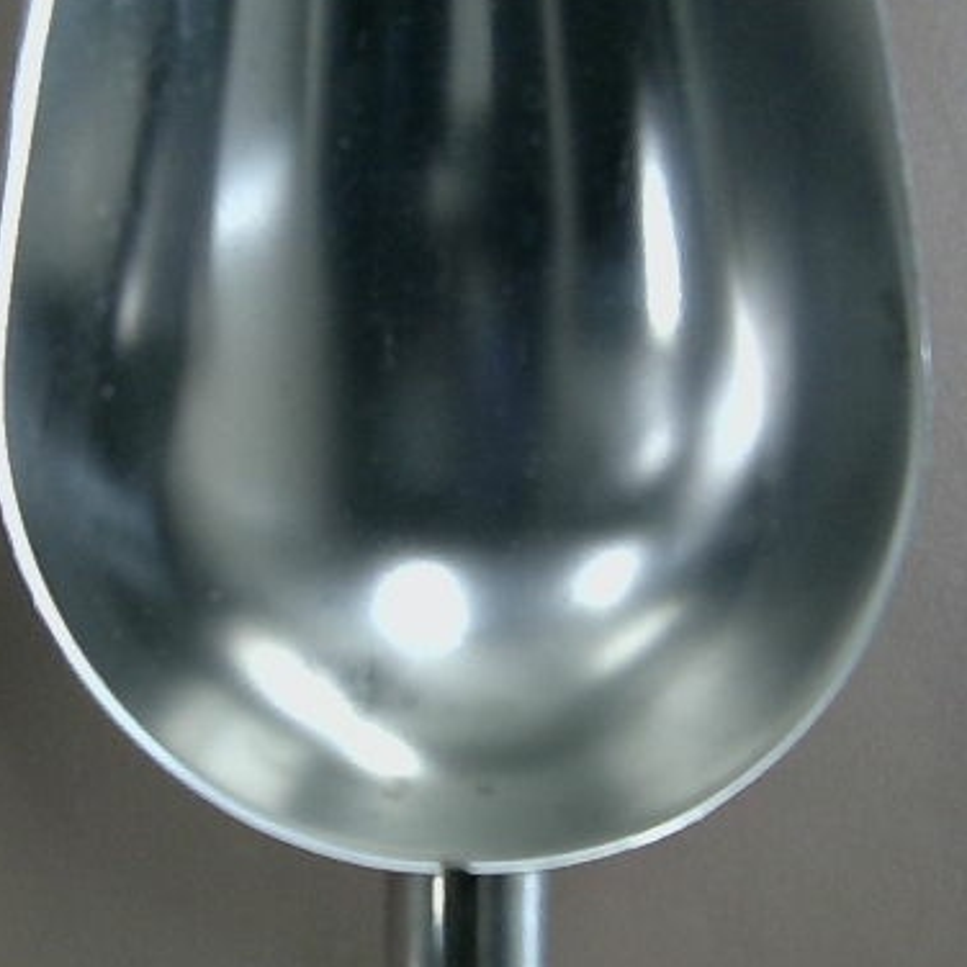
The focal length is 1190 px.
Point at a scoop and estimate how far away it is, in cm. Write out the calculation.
Position in the image: (456, 338)
Opposite edges: (27, 581), (888, 581)
Span in the image = 888 - 27 = 861 px
Real span: about 9.7 cm
Distance from the camera = focal length * real span / span in the image = 1190 * 9.7 / 861 = 13.4 cm
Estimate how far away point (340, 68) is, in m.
0.134
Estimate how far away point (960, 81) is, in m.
0.186
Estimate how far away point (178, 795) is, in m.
0.184
